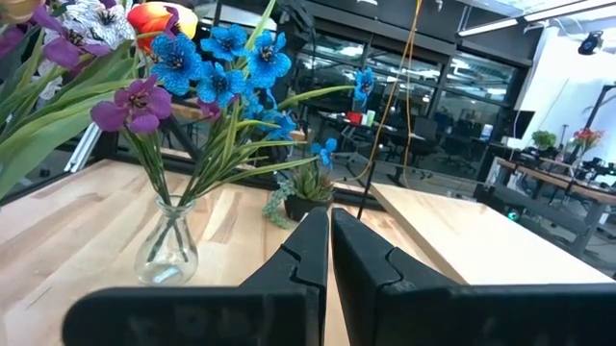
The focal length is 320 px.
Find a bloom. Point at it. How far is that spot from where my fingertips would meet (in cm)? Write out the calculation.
Where the fingertips would meet: at (337, 224), depth ≈ 10.9 cm
Bloom: at (140, 107), depth ≈ 16.6 cm
Forward = object depth - fingertip depth = 16.6 - 10.9 = 5.7 cm
Right of the fingertips ≈ -9.9 cm
Down from the fingertips ≈ -5.2 cm
Straight-line distance = √(forward² + right² + down²) = √(5.7² + (-9.9)² + (-5.2)²) = 12.6 cm
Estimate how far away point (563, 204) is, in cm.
295.9
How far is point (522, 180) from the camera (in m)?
3.372
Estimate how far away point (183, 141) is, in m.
0.723
